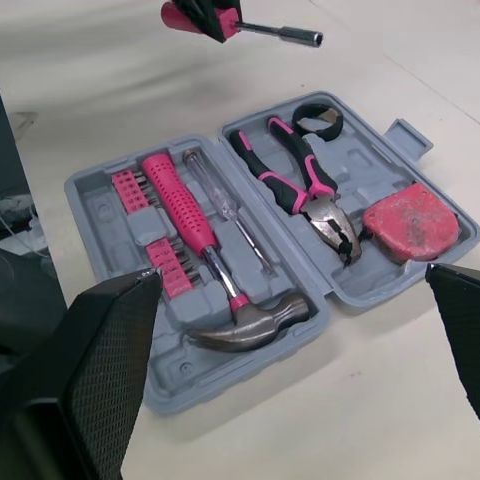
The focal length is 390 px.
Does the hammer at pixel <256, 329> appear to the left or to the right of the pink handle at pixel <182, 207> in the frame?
Right.
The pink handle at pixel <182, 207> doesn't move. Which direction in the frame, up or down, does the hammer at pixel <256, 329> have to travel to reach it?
Up.
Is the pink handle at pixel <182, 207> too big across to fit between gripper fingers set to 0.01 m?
Yes.
